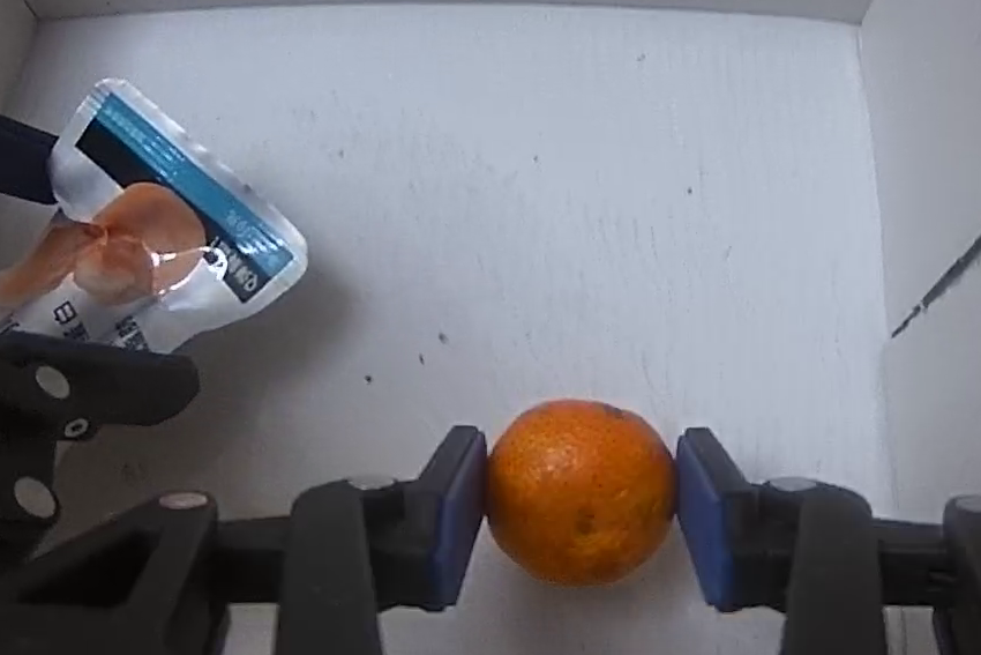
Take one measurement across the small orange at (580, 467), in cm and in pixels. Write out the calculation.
Physical size ≈ 3.1 cm
Edge pixels: (580, 401), (580, 585)
Apparent size = 585 − 401 = 184 px
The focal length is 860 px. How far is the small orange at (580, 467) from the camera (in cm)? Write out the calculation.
Depth = focal length × physical size ÷ apparent size = 860 × 3.1 ÷ 184 = 14.5 cm
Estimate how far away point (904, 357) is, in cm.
18.8
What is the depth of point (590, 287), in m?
0.21
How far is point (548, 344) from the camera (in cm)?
20.5
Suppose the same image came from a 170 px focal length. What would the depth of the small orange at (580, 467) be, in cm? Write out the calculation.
Depth = focal length × physical size ÷ apparent size = 170 × 3.1 ÷ 184 = 2.9 cm
